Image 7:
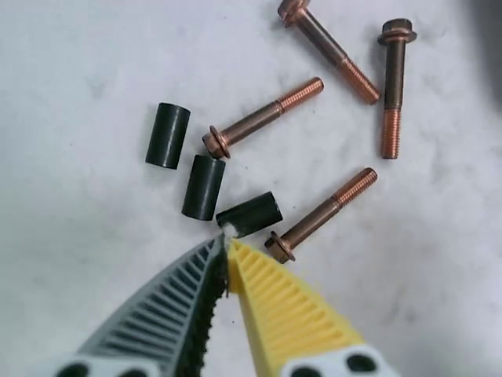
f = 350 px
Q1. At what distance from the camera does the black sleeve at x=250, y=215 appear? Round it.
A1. 18 centimeters

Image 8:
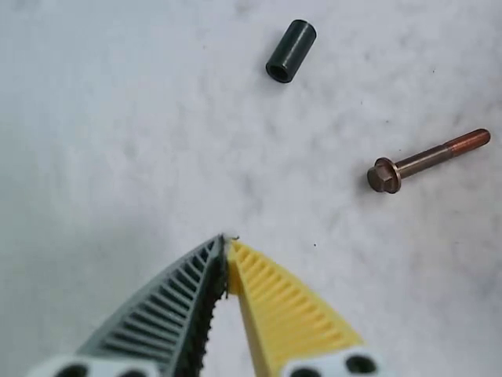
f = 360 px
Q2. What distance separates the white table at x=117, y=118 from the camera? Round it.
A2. 19 centimeters

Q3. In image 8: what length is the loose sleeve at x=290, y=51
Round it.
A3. 3 centimeters

